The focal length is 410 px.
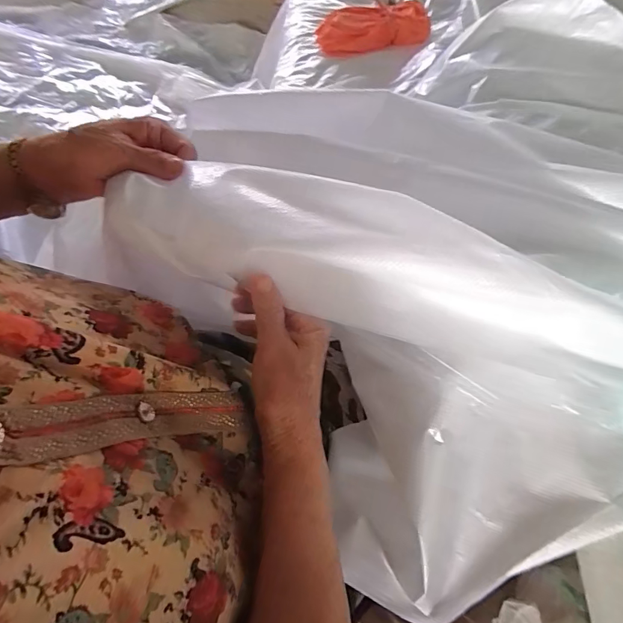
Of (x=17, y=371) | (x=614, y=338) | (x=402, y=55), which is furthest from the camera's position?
(x=402, y=55)

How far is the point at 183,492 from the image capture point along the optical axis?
242mm

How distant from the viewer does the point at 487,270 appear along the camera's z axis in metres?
0.268

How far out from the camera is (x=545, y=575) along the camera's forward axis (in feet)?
1.519

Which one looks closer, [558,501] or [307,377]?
[307,377]

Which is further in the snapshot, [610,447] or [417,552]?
[417,552]

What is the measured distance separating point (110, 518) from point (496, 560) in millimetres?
289

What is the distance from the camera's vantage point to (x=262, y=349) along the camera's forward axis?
0.285 meters

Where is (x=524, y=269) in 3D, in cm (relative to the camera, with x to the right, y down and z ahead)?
(13.8, -2.8, 27.1)

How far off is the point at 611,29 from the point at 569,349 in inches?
16.38

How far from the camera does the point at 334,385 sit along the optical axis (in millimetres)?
493

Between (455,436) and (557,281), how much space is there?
136 millimetres

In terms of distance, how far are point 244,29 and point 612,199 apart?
5.354ft

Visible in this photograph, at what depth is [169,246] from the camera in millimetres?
320

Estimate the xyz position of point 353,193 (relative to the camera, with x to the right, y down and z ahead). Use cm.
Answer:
(2.8, -7.9, 27.6)

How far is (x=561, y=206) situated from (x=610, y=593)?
29.0 cm

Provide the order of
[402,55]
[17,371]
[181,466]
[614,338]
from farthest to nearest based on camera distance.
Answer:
[402,55], [614,338], [181,466], [17,371]

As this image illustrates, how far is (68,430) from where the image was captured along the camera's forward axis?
215mm

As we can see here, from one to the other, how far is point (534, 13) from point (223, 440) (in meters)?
0.586

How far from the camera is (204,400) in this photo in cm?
28.3

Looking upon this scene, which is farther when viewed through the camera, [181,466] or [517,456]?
[517,456]

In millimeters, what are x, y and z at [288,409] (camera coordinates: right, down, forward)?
(-15, 65, 275)

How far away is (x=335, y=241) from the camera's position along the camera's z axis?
263 mm
